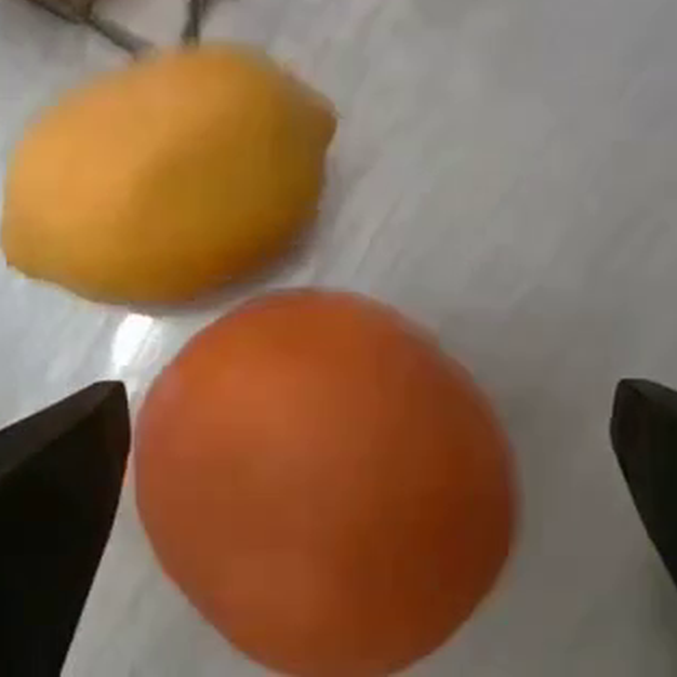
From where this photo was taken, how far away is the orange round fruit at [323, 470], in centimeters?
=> Maybe 12.0 centimeters.
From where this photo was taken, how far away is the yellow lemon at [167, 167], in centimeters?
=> Maybe 14.1 centimeters.
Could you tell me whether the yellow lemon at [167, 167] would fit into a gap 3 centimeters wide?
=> No.
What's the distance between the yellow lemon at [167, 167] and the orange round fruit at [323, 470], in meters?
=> Just about 0.067 meters.
